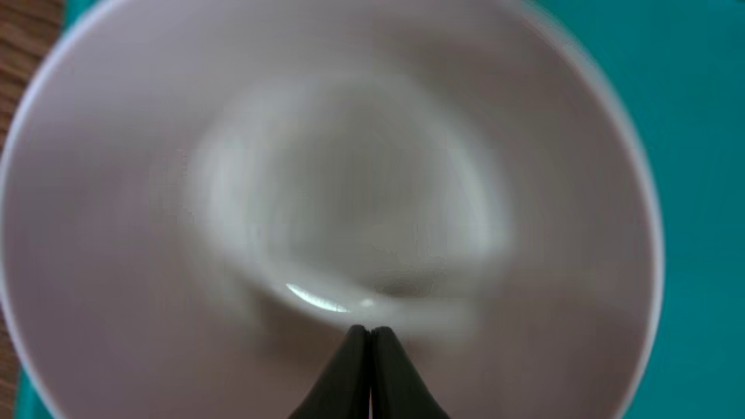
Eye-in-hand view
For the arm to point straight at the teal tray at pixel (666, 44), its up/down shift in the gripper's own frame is 69 mm up.
